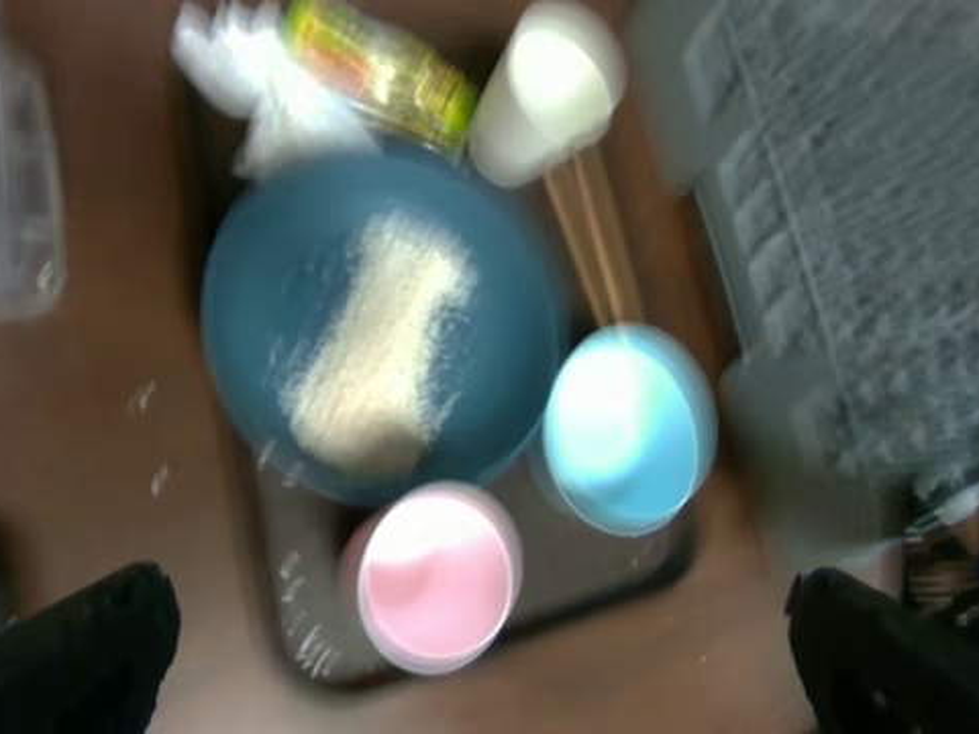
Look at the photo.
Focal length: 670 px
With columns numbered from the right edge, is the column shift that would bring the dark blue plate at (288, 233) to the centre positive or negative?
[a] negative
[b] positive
[a]
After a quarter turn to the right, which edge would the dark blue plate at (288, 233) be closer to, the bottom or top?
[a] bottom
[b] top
[b]
